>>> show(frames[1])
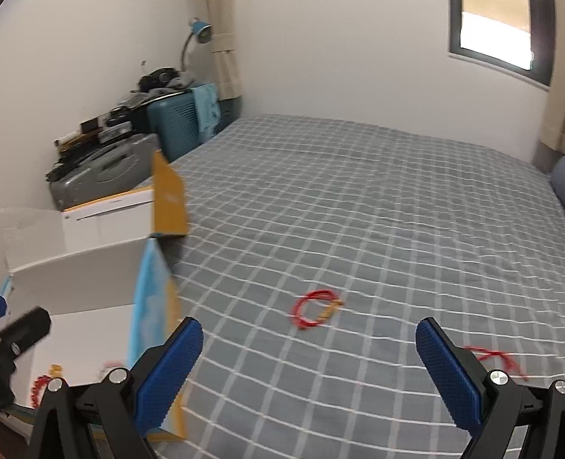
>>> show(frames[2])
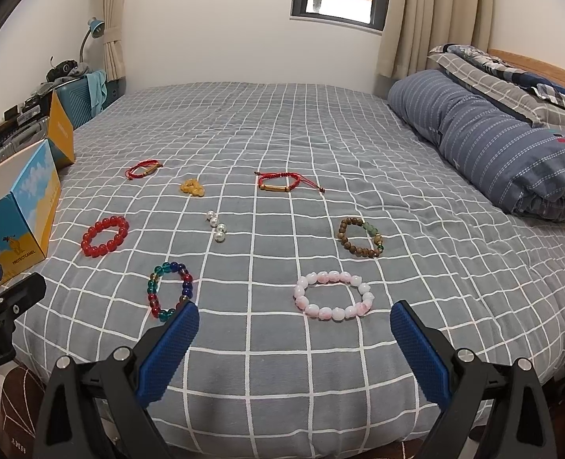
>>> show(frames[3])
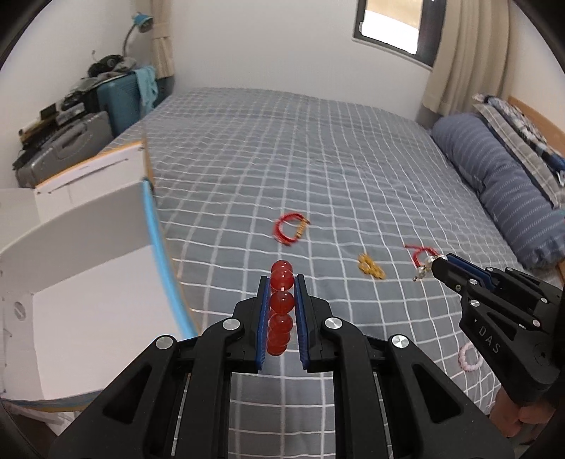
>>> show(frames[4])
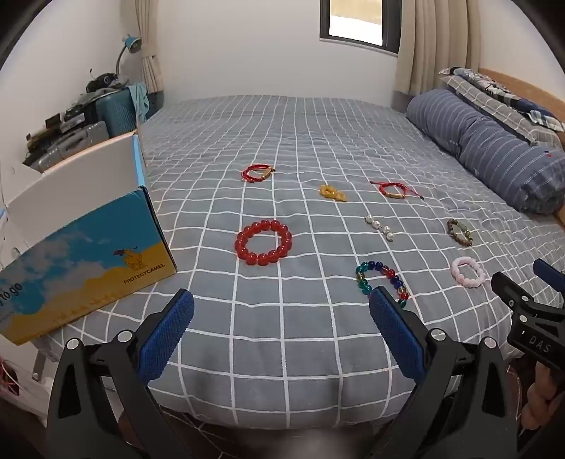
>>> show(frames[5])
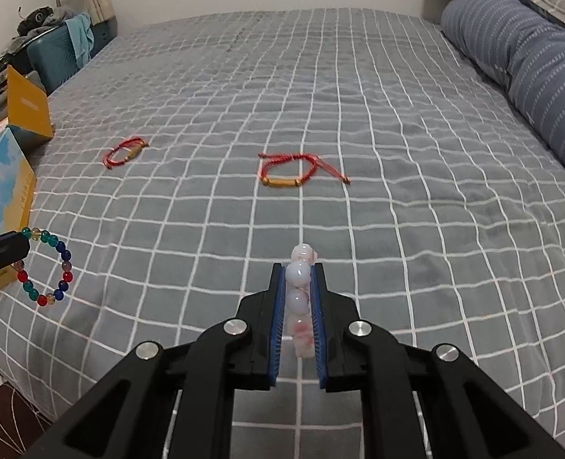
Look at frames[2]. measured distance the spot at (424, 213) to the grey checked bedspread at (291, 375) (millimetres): 322
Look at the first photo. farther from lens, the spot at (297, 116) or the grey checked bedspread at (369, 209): spot at (297, 116)
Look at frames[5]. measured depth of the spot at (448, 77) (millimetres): 562
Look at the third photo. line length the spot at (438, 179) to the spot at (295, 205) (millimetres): 628
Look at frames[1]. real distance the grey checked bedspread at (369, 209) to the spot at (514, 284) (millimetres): 374
